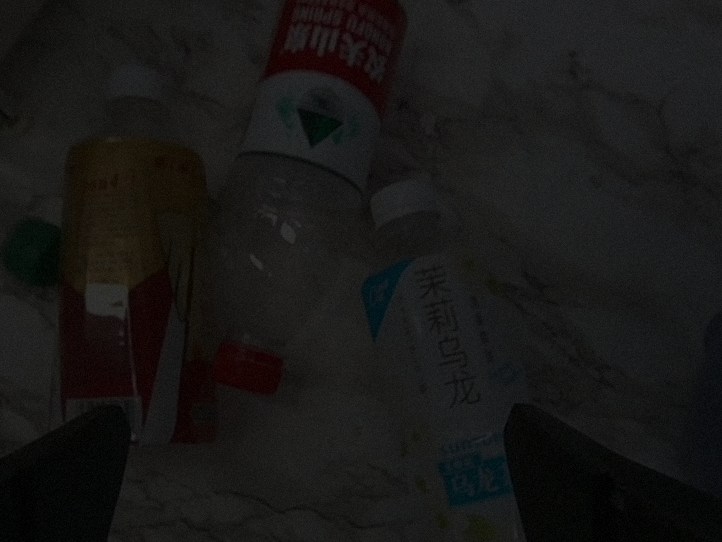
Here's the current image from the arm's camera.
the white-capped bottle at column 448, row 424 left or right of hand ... right
